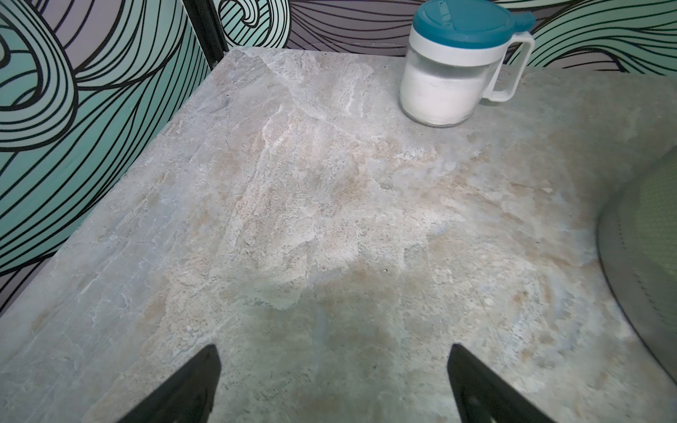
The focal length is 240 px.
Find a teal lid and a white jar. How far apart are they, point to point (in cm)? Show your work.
Teal lid: pixel (464, 24), depth ≈ 19.9 cm
White jar: pixel (450, 75), depth ≈ 21.3 cm
Difference across the image ≈ 3.3 cm
Depth difference = 21.3 − 19.9 = 1.4 cm
Total distance = √(difference across the image² + depth difference²) = √(3.3² + 1.4²) = 3.6 cm
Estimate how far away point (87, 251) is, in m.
0.19
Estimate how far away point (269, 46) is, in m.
0.39
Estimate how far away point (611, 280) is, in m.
0.16
